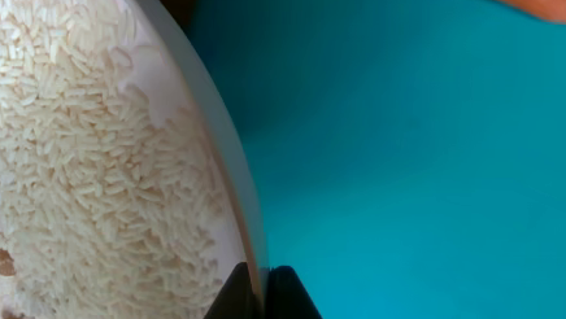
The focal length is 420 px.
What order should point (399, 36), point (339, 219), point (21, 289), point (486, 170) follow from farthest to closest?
point (339, 219) > point (486, 170) > point (399, 36) > point (21, 289)

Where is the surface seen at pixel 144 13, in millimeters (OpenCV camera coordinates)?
(-34, -36, 100)

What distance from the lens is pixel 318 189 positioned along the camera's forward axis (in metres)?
0.223

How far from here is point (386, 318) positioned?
25.4 centimetres

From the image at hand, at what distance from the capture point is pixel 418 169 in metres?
0.210

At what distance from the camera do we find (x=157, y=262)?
0.455 feet

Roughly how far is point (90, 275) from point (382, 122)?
0.458 feet

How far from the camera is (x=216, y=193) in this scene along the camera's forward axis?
0.123 meters

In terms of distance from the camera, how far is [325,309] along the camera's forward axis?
0.258 metres

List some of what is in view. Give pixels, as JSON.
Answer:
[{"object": "plate", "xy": [226, 205]}]

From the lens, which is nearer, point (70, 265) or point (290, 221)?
point (70, 265)

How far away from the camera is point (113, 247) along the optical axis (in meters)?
0.139

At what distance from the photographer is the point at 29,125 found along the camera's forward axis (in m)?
0.128

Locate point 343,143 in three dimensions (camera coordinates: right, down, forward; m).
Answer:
(0.029, -0.008, 0.209)

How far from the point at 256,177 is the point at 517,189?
128mm

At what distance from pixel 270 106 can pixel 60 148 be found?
0.103 metres

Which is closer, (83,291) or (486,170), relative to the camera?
(83,291)

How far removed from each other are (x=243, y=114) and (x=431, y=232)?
0.115m
